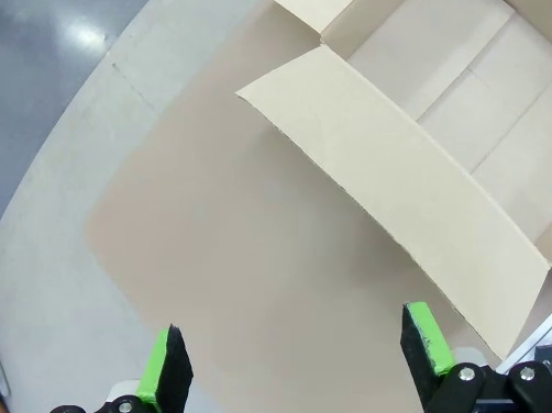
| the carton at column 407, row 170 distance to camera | 354 mm |
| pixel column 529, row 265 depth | 339 mm |
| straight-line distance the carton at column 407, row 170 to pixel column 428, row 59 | 210 mm |
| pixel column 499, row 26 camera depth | 441 mm |
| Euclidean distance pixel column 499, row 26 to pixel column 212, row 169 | 450 mm |
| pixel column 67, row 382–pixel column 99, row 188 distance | 1067 mm |
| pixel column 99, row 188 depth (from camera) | 1683 mm |
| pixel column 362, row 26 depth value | 456 mm |
